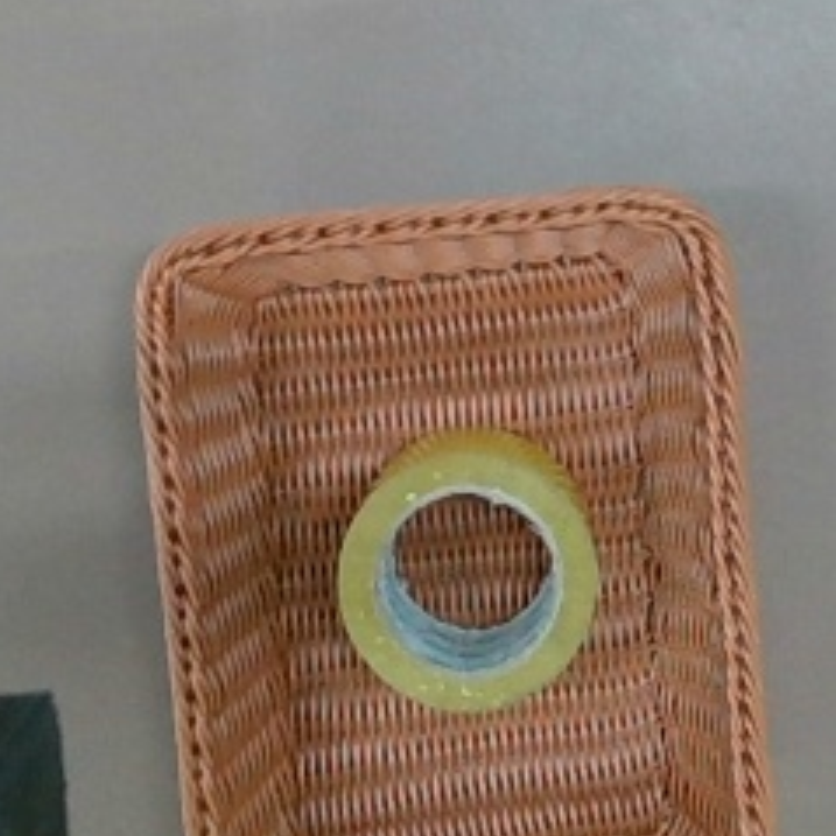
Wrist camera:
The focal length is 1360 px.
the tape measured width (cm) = 10.9
